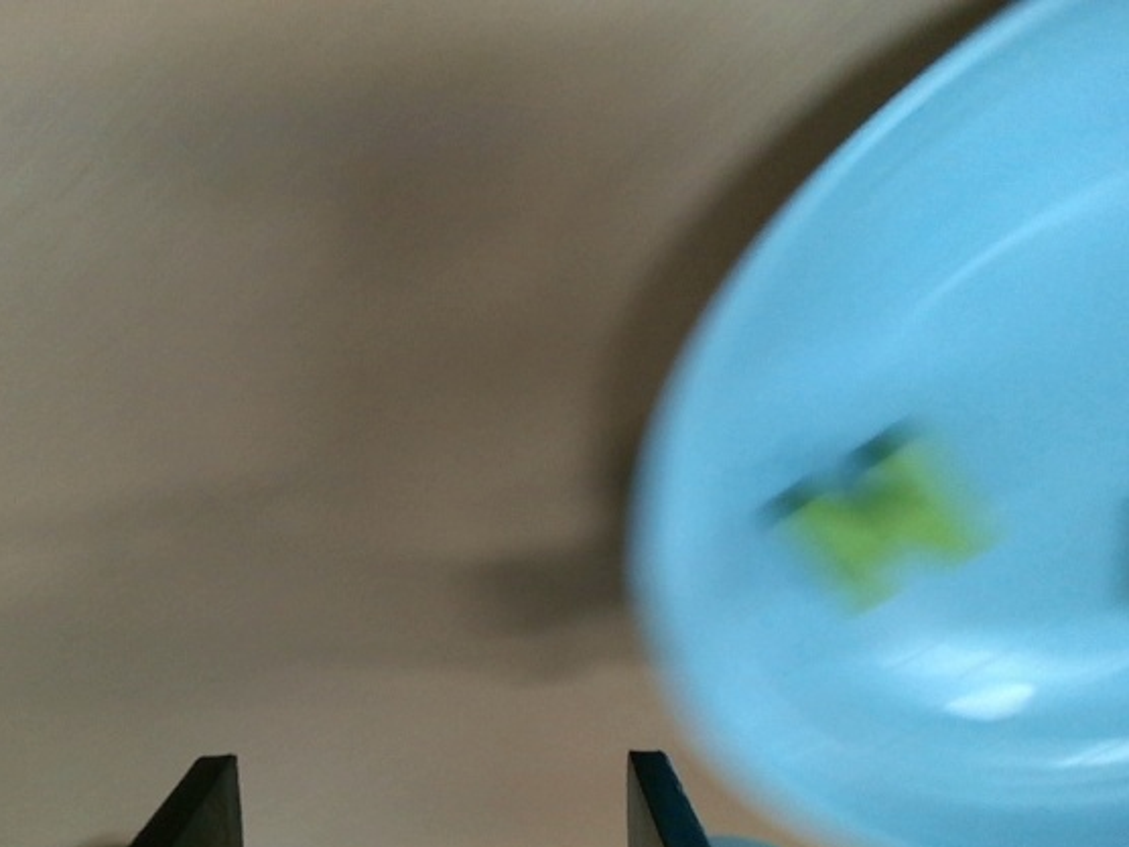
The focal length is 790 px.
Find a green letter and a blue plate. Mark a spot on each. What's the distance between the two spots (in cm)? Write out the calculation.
Green letter: at (876, 523), depth ~ 15.9 cm
Blue plate: at (967, 608), depth ~ 16.8 cm
Offset across the image ~ 3.1 cm
Depth offset = 16.8 - 15.9 = 0.9 cm
Straight-line distance = sqrt(offset across the image**2 + depth offset**2) = sqrt(3.1**2 + 0.9**2) = 3.2 cm
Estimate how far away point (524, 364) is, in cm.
15.9
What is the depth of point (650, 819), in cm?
12.9
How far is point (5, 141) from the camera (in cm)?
15.1
